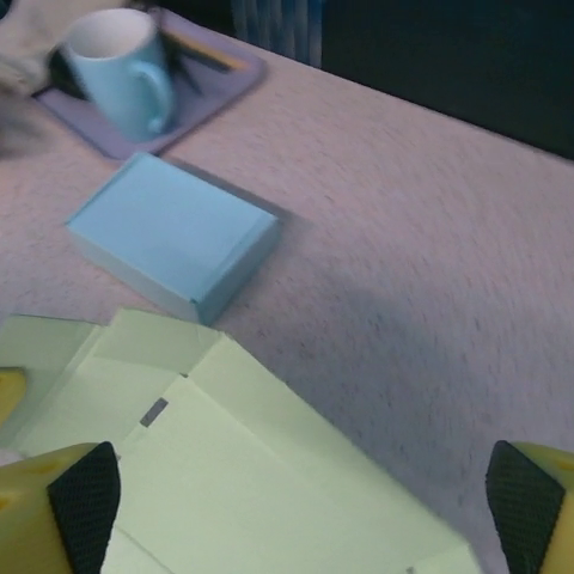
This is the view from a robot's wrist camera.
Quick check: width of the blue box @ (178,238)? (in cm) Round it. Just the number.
11

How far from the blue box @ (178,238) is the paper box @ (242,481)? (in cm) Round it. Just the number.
21

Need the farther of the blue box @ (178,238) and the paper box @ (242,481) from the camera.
blue box

